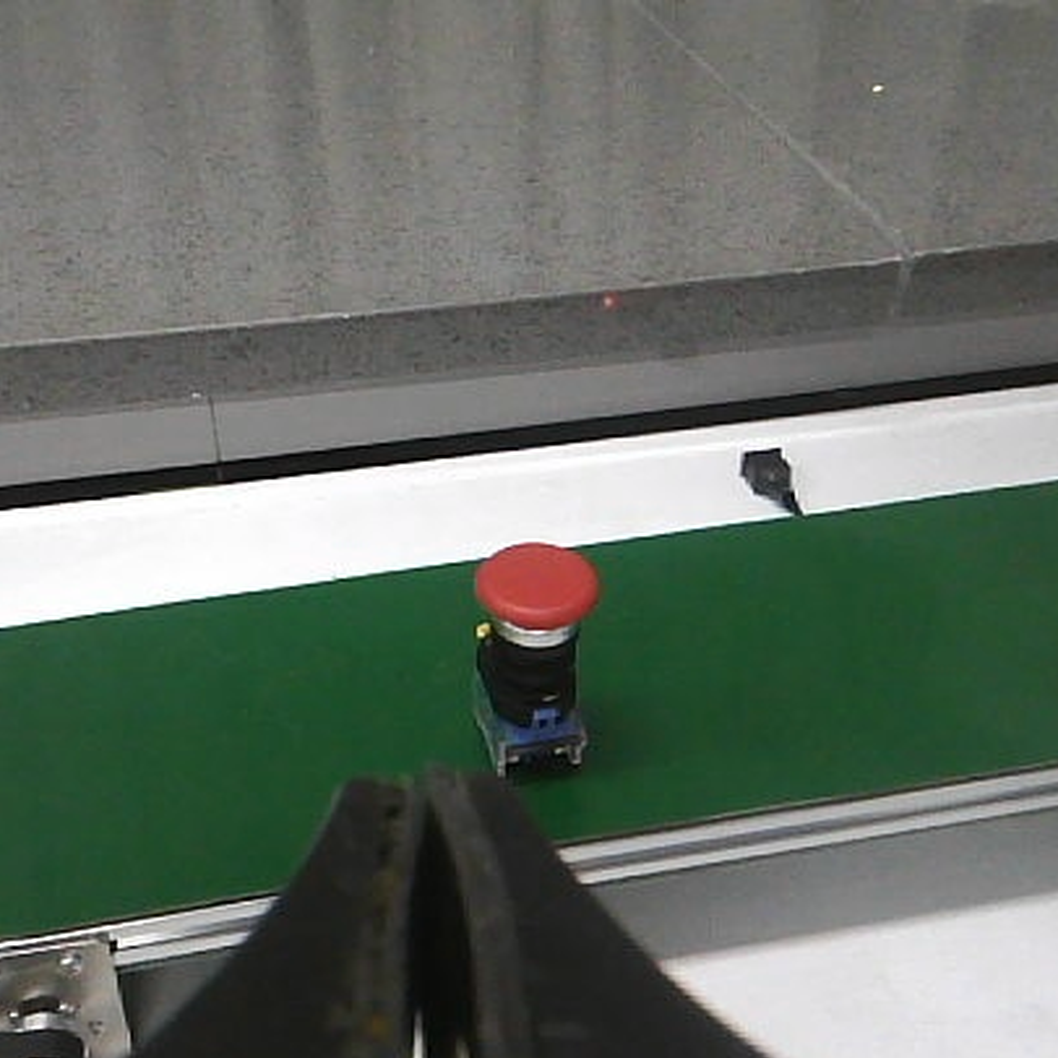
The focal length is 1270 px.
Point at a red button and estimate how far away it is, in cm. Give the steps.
Position in the image: (532, 585)
Edges: (475, 586), (598, 586)
Span in pixels = 598 - 475 = 123 px
Physical span ~ 3.7 cm
Depth = focal length * physical span / span in pixels = 1270 * 3.7 / 123 = 38.2 cm
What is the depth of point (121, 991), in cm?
41.1
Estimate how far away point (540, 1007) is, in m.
0.077
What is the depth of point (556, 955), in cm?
8.4
